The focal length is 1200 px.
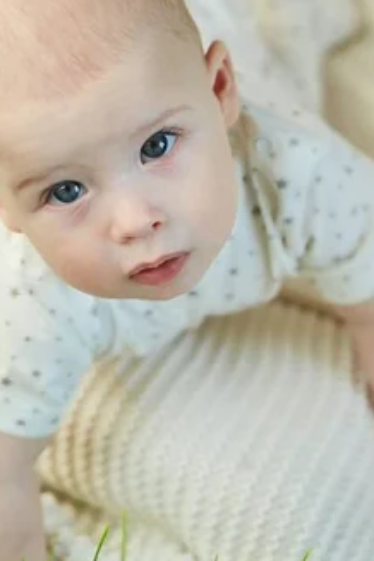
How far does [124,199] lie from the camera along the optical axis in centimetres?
66

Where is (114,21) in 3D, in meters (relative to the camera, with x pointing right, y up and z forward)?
(-0.04, 0.14, 0.64)

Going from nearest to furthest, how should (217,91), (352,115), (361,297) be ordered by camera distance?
(217,91) < (361,297) < (352,115)

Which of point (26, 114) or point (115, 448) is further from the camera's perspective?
point (115, 448)

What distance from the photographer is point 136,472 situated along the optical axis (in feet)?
3.08

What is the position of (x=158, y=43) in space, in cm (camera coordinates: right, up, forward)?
(-2, 13, 65)

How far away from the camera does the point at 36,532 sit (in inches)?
35.3

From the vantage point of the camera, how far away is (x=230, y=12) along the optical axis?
1.05m

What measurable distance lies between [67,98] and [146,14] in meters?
0.07

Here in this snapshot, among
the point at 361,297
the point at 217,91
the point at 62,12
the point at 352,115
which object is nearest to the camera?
the point at 62,12

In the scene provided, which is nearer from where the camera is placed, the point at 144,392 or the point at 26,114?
the point at 26,114

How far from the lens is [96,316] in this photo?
0.83 metres

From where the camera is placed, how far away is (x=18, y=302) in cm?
81

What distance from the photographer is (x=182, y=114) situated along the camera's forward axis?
0.67 m

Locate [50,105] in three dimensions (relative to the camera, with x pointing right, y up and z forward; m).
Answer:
(-0.07, 0.09, 0.63)

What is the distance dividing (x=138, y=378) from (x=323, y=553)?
0.19 metres

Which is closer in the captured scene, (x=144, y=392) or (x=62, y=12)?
(x=62, y=12)

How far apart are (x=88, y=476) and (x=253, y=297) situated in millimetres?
197

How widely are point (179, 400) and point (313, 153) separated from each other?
0.80ft

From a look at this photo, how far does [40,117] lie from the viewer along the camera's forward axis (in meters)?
0.64

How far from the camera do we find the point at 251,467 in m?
0.93

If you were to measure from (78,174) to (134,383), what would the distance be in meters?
0.33

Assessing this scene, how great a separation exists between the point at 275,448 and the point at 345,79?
388 mm
